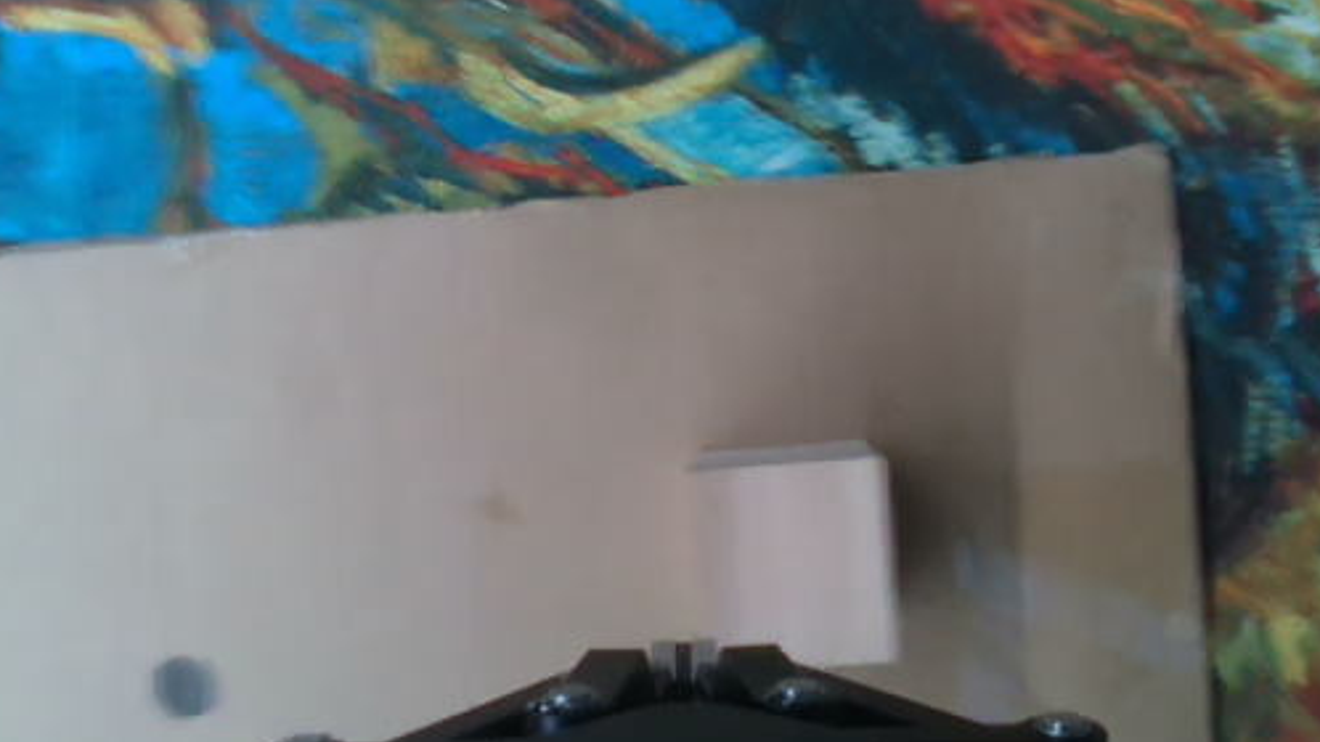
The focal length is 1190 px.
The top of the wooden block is 65 millimeters above the work surface.
